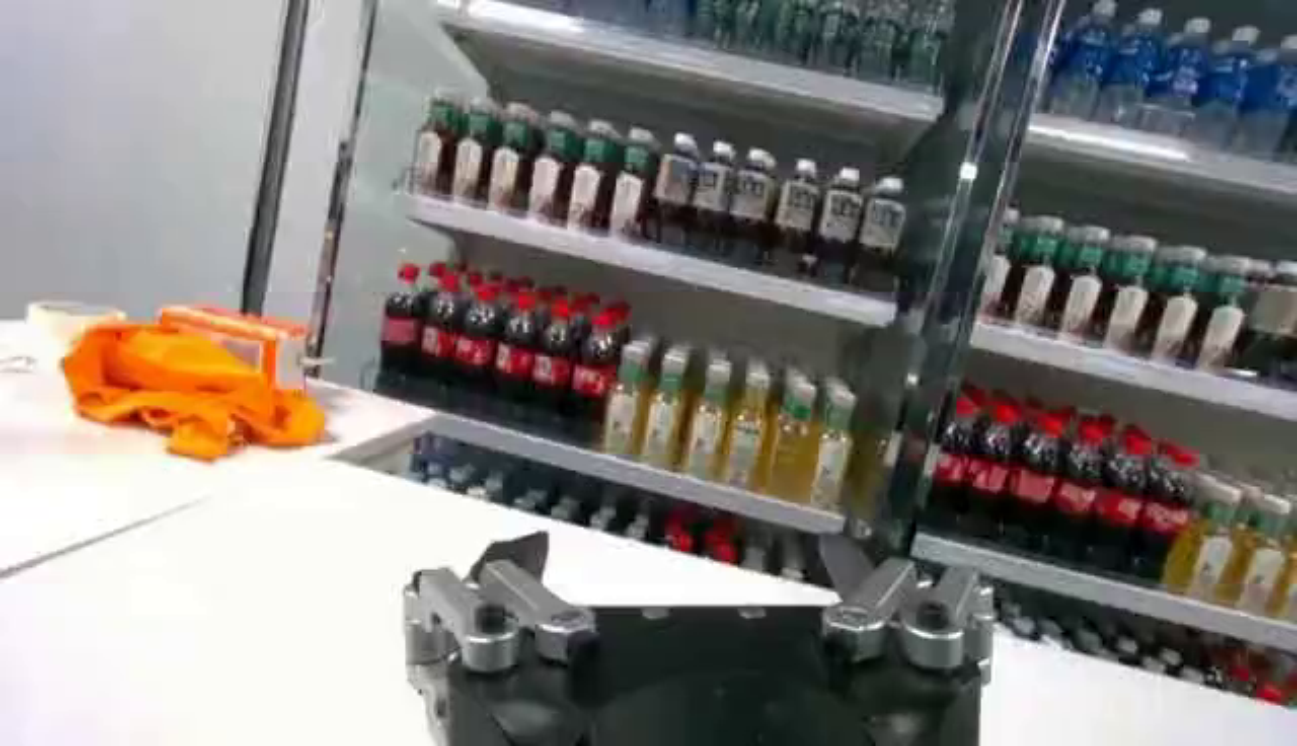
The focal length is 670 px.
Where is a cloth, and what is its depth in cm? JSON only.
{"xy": [150, 374], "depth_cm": 66.0}
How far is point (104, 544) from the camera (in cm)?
42.4
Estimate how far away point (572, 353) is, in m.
1.148
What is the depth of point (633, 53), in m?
1.162
